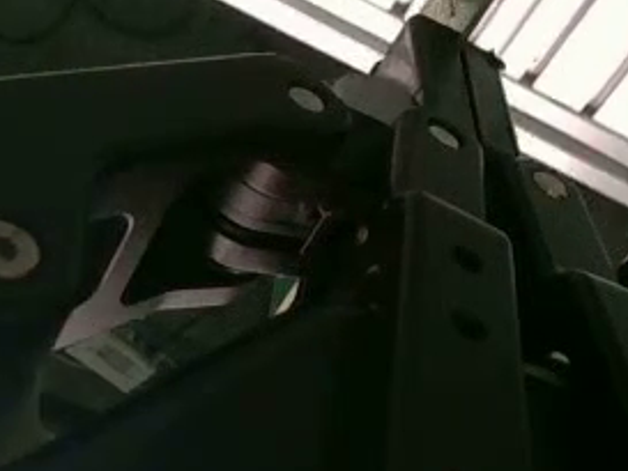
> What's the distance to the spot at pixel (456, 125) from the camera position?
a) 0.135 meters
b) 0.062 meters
a) 0.135 meters
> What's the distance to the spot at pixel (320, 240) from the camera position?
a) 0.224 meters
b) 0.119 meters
b) 0.119 meters
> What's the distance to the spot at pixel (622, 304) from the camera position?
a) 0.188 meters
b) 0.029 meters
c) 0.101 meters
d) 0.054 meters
c) 0.101 meters
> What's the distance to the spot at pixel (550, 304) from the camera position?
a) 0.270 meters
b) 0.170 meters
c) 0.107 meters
c) 0.107 meters
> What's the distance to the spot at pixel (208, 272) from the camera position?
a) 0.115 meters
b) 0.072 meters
a) 0.115 meters
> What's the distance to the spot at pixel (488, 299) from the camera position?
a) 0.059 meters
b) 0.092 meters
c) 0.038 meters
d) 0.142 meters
b) 0.092 meters
